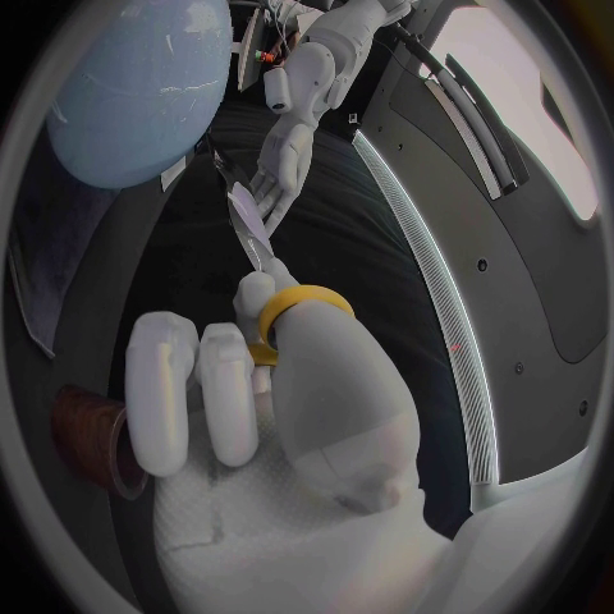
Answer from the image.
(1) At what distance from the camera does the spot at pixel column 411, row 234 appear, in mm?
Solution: It's about 1496 millimetres away.
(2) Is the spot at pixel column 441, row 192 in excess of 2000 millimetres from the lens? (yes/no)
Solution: No.
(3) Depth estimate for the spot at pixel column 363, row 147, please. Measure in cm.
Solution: 208.6 centimetres, roughly.
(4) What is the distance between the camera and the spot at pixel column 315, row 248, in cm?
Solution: Roughly 94.2 centimetres from the viewpoint.
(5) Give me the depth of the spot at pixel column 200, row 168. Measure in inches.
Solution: 34.6 inches from the camera.
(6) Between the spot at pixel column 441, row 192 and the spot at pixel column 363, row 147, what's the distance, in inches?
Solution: Somewhere around 58.3 inches.
